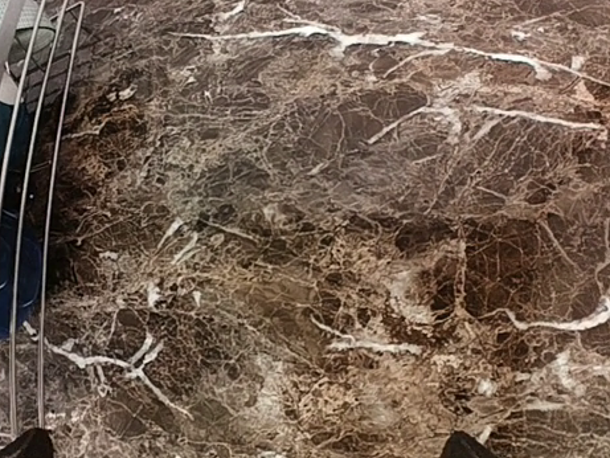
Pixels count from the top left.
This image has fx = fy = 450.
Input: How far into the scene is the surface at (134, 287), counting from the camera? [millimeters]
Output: Close to 270 mm.
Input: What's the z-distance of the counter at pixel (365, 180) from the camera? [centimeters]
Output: The depth is 25.6 cm.
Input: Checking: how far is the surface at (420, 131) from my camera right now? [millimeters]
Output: Somewhere near 257 mm.
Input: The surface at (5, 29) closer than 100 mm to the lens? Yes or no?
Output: no
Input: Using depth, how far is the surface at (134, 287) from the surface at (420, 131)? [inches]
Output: approx 7.8 in
